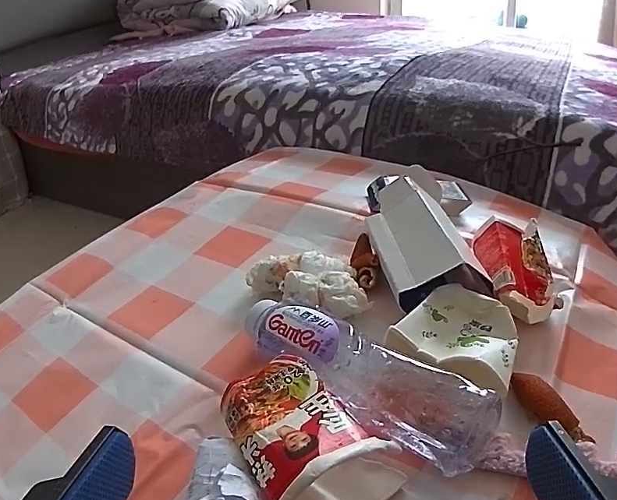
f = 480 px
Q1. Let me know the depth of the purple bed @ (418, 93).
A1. 638mm or so.

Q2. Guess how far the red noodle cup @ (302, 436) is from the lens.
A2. Depth: 214mm.

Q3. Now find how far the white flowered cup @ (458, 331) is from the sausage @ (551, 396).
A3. Best guess: 80mm.

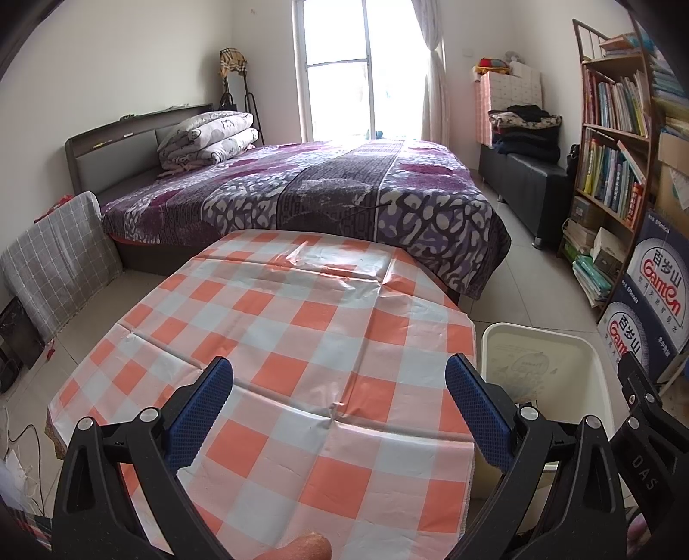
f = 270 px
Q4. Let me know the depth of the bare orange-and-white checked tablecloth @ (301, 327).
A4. 374mm or so.

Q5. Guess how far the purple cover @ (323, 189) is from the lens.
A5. Depth: 638mm.

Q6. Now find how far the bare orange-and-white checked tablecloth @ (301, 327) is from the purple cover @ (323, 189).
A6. Best guess: 401mm.

